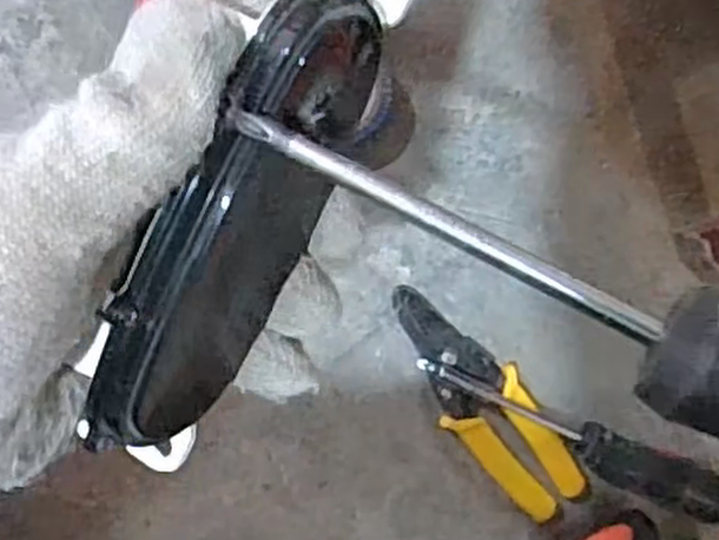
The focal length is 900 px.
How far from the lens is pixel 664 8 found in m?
0.559

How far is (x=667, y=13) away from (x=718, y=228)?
139 millimetres

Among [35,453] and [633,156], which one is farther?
[633,156]

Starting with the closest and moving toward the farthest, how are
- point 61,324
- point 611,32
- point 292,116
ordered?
point 61,324 → point 292,116 → point 611,32

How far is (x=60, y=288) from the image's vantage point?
7.17 inches

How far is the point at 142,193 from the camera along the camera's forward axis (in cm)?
19.1

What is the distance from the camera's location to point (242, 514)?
52.3cm

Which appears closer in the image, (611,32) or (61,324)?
(61,324)

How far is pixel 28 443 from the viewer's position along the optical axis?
216 mm

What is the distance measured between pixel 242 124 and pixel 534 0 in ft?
1.286

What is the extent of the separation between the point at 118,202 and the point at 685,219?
0.459 meters

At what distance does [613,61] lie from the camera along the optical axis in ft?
1.826

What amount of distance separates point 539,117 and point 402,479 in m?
0.232

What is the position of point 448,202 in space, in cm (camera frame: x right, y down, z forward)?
(5.3, -4.1, 54.6)

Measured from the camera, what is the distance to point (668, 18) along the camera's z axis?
22.06 inches

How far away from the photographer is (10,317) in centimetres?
17.7

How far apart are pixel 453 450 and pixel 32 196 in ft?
1.349

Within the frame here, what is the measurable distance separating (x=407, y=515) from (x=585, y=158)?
24.2cm

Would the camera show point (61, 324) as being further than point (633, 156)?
No

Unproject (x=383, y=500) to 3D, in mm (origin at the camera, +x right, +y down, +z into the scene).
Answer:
(14, 137, 543)

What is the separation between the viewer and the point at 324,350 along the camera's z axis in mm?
530

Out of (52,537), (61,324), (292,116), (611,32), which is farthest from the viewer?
(611,32)

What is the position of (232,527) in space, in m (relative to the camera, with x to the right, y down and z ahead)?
(-0.073, 0.148, 0.522)
